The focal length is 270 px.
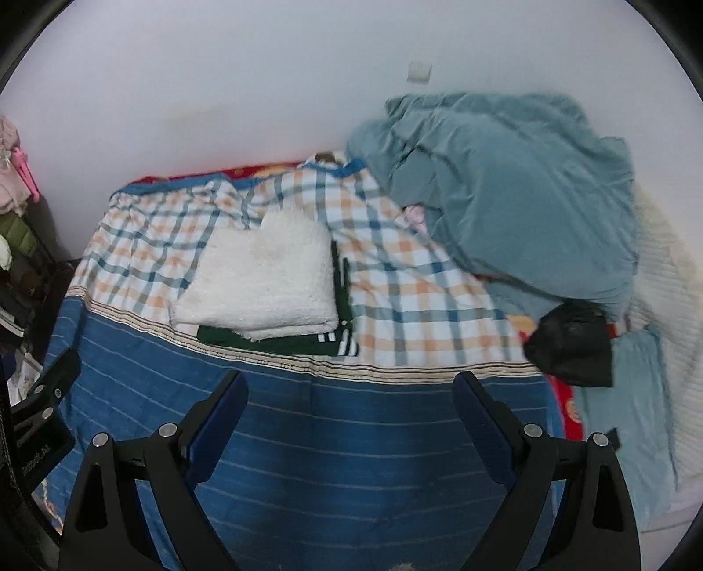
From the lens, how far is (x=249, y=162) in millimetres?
867

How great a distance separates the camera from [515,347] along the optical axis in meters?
0.510

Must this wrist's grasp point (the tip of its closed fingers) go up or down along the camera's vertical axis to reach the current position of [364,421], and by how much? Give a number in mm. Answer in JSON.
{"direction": "down", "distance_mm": 176}

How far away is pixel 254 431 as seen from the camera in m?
0.400

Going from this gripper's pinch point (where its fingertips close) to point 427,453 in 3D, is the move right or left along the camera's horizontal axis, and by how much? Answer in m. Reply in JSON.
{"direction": "right", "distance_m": 0.136}

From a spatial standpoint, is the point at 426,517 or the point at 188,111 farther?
the point at 188,111

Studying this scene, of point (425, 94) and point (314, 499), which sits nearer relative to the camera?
point (314, 499)

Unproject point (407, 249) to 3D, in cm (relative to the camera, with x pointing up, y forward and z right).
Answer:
(10.9, 61.7, 13.8)

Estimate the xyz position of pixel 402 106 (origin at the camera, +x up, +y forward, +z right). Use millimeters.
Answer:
(601, 690, 171)

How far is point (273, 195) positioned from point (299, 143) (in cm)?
27.0

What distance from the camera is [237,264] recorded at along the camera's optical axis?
17.68 inches

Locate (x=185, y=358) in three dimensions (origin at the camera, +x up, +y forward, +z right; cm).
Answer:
(-12.5, 46.5, -32.6)

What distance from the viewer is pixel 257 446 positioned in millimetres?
385

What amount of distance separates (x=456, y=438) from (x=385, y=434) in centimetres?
13.3

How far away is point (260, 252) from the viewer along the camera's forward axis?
1.517ft

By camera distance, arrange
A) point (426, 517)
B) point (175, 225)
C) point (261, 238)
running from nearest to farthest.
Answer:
point (426, 517) < point (261, 238) < point (175, 225)

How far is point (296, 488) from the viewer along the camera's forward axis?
351 mm

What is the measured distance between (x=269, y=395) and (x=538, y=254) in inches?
23.85

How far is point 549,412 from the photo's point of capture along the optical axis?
42.2 centimetres

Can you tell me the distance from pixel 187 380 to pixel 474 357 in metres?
0.569

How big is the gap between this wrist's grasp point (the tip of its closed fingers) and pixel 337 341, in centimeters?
36.4

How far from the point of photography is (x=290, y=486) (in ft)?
1.156

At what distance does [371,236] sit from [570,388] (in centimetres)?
62.5

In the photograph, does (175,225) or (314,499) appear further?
(175,225)

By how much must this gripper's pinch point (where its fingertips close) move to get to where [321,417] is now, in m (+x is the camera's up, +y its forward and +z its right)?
(-0.169, 0.297, -0.045)

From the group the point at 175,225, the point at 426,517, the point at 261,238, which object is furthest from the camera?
the point at 175,225

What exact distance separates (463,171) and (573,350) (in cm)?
48.5
